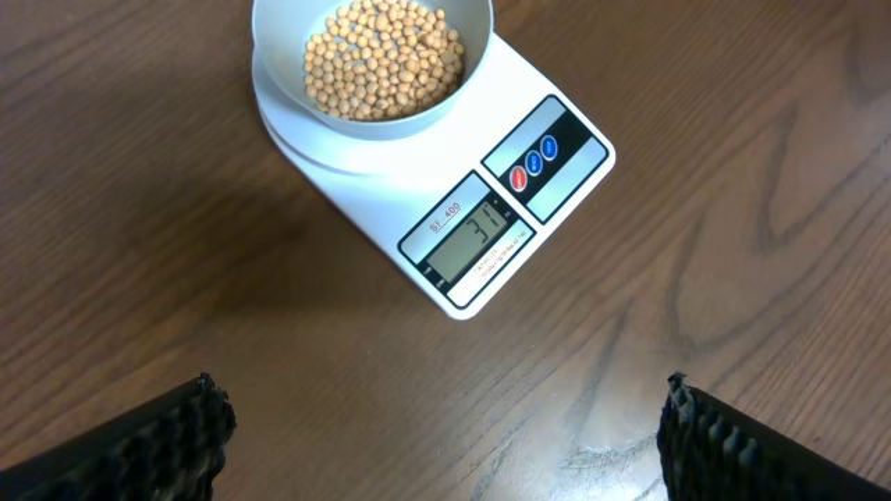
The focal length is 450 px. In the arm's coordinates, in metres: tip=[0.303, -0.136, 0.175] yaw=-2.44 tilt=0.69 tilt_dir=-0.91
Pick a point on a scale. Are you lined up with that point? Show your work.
Scale: at (460, 194)
Where the gripper would land, going straight down: (435, 375)
Gap right in the image ≈ 0.012 m
Gap up in the image ≈ 0.106 m
Image right, in the arm's axes = (cos(yaw), sin(yaw)) = (cos(-2.44), sin(-2.44)) = (-0.764, -0.645)
Image up, in the arm's axes = (-sin(yaw), cos(yaw)) = (0.645, -0.764)
Move = gap right × image right + gap up × image up = 0.012 × (-0.764, -0.645) + 0.106 × (0.645, -0.764) = (0.059, -0.089) m
Goal = tip + move = (0.303, -0.136) + (0.059, -0.089) = (0.362, -0.225) m
Length of the move = √(0.059² + (-0.089)²) = 0.107 m
Lined up (within 0.02 m)? 0.107 ≥ 0.02, so no
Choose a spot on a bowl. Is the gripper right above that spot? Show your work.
Bowl: at (286, 22)
Where the gripper would land, going straight down: (435, 375)
Gap right in the image ≈ -0.084 m
Gap up in the image ≈ 0.181 m
Image right, in the arm's axes = (cos(yaw), sin(yaw)) = (cos(-2.44), sin(-2.44)) = (-0.764, -0.645)
Image up, in the arm's axes = (-sin(yaw), cos(yaw)) = (0.645, -0.764)
Move = gap right × image right + gap up × image up = -0.084 × (-0.764, -0.645) + 0.181 × (0.645, -0.764) = (0.181, -0.084) m
Goal = tip + move = (0.303, -0.136) + (0.181, -0.084) = (0.484, -0.220) m
Length of the move = √(0.181² + (-0.084)²) = 0.200 m
Lined up (within 0.02 m)? 0.200 ≥ 0.02, so no
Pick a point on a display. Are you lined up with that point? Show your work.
Display: at (483, 224)
Where the gripper would land, going straight down: (435, 375)
Gap right in the image ≈ 0.027 m
Gap up in the image ≈ 0.088 m
Image right, in the arm's axes = (cos(yaw), sin(yaw)) = (cos(-2.44), sin(-2.44)) = (-0.764, -0.645)
Image up, in the arm's axes = (-sin(yaw), cos(yaw)) = (0.645, -0.764)
Move = gap right × image right + gap up × image up = 0.027 × (-0.764, -0.645) + 0.088 × (0.645, -0.764) = (0.036, -0.085) m
Goal = tip + move = (0.303, -0.136) + (0.036, -0.085) = (0.339, -0.221) m
Length of the move = √(0.036² + (-0.085)²) = 0.092 m
Lined up (within 0.02 m)? 0.092 ≥ 0.02, so no
